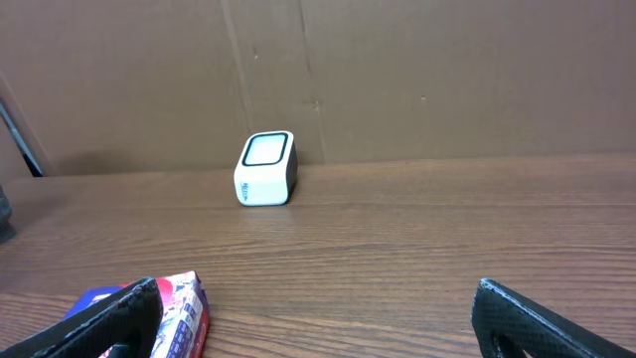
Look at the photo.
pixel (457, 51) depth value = 0.514 metres
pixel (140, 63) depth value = 0.663 metres
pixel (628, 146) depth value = 0.515 metres
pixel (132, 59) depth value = 0.664 metres
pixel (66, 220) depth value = 0.600 metres
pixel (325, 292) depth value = 0.344 metres
